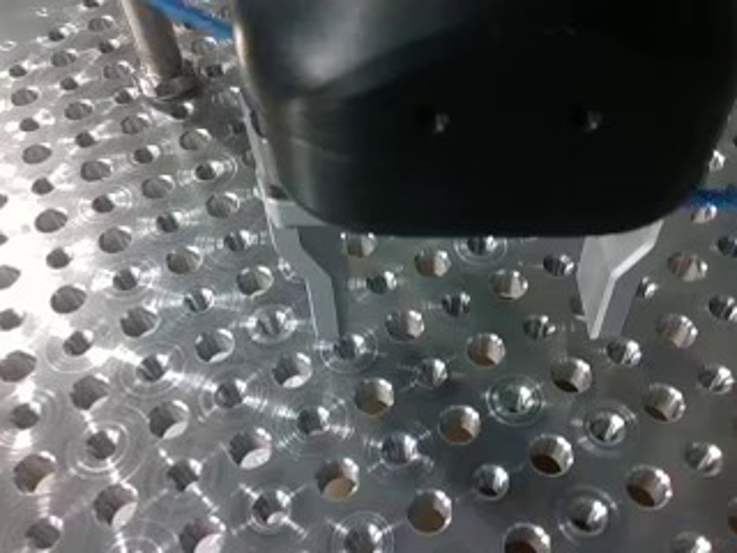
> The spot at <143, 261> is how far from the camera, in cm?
18.4 cm
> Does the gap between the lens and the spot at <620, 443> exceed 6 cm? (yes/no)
yes
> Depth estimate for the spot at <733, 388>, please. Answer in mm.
151 mm
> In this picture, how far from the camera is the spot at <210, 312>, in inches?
6.8 in
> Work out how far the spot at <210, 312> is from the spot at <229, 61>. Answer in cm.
9.7 cm
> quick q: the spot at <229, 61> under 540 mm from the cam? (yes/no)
yes
